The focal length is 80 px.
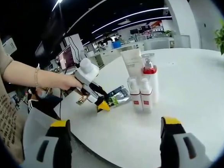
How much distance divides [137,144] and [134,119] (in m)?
0.087

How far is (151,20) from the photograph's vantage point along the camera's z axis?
3.599 m

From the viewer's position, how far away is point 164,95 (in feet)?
0.846

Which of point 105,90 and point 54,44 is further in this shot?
point 54,44

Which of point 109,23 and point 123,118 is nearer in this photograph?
point 123,118

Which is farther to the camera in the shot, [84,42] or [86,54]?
[84,42]

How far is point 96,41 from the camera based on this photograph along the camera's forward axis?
16.098ft

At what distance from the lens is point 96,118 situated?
0.288 m

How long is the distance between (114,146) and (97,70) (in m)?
0.243

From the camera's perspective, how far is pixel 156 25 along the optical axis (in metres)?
3.643

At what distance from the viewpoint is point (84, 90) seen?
0.268 metres

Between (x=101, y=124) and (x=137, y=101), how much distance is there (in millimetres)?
149

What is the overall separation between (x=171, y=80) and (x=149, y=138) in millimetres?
278

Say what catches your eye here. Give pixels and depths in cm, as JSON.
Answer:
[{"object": "tube", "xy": [132, 66], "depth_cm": 22.9}, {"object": "sachet", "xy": [118, 98], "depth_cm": 34.7}]

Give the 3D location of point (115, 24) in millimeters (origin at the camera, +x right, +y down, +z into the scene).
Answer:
(185, -3886, 4293)

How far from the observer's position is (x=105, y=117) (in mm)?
280

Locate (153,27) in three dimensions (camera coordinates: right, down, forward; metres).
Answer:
(2.650, -3.703, 3.830)

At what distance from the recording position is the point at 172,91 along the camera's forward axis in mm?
253
